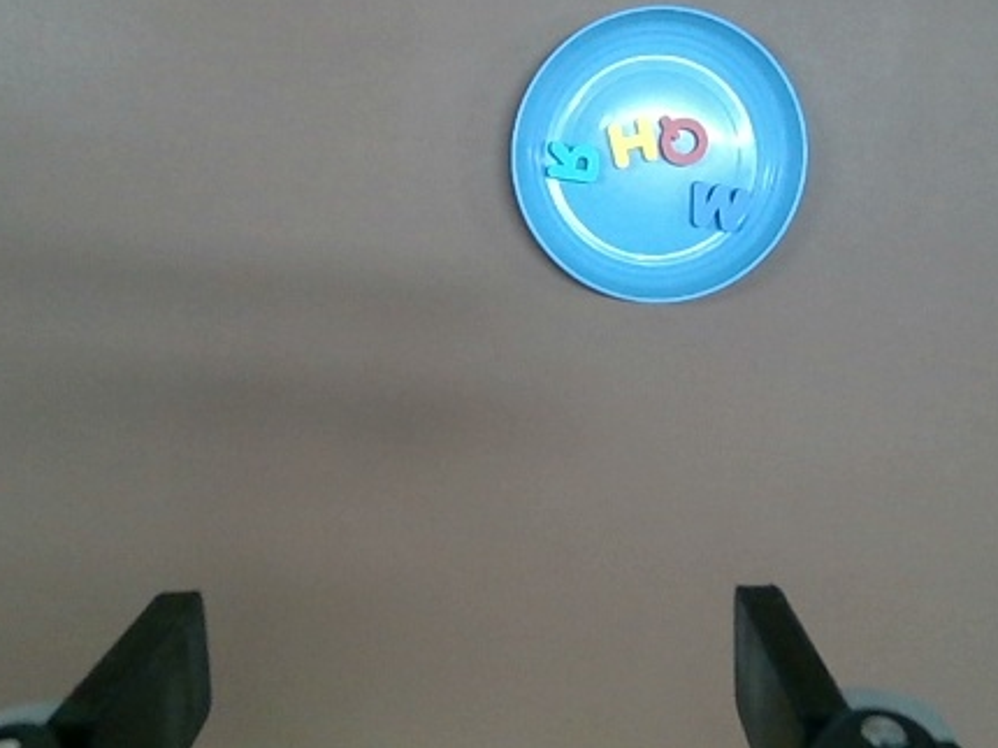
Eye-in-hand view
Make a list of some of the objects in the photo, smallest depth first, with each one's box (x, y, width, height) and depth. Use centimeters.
1. blue plate: [511, 7, 297, 295]; 61.7 cm
2. blue letter w: [692, 181, 60, 51]; 62.1 cm

